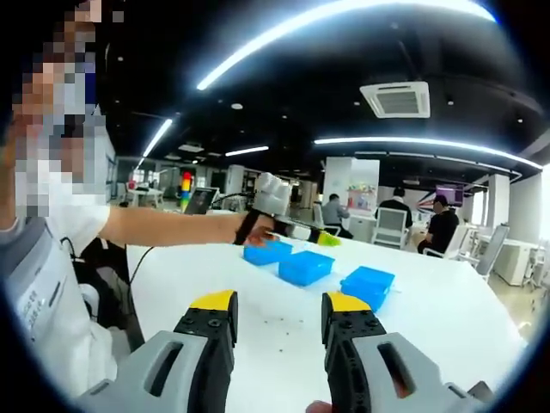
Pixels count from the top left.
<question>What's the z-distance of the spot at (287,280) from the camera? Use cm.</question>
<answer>roughly 51.5cm</answer>
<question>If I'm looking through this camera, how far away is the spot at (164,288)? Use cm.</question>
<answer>roughly 34.9cm</answer>
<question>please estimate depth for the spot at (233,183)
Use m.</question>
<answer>roughly 4.915m</answer>
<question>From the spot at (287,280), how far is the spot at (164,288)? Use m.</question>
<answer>roughly 0.347m</answer>
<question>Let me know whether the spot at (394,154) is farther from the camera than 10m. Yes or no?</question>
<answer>no</answer>
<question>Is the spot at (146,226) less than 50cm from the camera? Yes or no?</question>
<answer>yes</answer>
